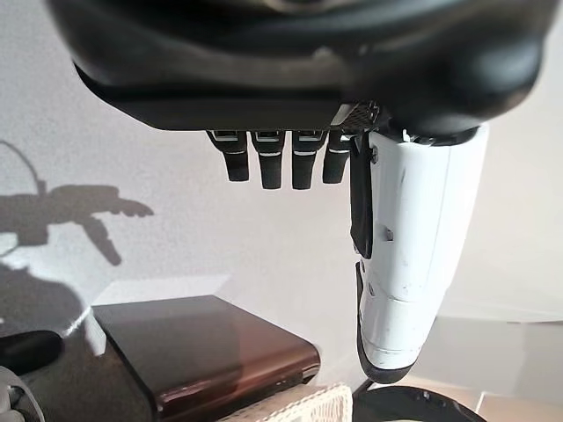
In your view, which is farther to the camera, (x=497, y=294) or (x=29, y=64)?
(x=497, y=294)

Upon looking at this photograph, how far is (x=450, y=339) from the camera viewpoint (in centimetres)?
135.1

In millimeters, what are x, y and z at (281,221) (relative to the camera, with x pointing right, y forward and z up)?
(-22, 941, -45)

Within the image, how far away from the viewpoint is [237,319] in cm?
56.9

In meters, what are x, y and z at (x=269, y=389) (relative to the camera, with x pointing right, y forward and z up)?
(-0.026, 0.395, -0.250)

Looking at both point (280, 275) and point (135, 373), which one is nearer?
point (135, 373)

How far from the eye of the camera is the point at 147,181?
0.673 metres

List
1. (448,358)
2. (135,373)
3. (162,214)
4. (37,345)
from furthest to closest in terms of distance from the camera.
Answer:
(448,358)
(162,214)
(37,345)
(135,373)

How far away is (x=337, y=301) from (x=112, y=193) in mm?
823

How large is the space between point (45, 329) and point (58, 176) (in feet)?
0.932

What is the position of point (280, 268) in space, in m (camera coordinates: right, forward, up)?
(-0.026, 0.909, -0.194)

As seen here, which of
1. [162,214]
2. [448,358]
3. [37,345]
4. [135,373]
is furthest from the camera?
[448,358]

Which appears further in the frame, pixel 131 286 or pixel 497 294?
pixel 497 294

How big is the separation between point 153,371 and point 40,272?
1.138ft

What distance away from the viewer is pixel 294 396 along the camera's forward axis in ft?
1.295

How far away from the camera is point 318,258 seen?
1.039 metres

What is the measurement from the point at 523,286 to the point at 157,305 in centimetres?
153.6

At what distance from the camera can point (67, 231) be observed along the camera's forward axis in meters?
0.555

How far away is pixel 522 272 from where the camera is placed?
1.302 metres

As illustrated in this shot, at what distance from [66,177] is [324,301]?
0.832 metres

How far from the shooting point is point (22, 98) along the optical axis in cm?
53.9

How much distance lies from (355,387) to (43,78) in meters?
1.284

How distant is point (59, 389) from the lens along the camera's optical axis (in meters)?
0.508
